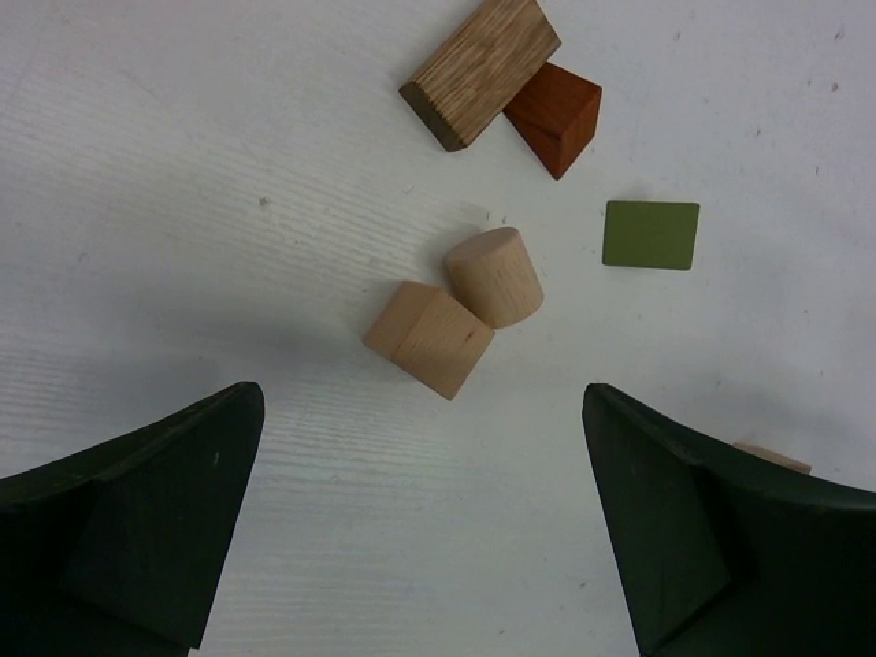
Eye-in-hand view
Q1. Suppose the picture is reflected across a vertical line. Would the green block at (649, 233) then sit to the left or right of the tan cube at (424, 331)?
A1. left

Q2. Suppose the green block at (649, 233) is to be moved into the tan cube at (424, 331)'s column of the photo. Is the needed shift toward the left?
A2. yes

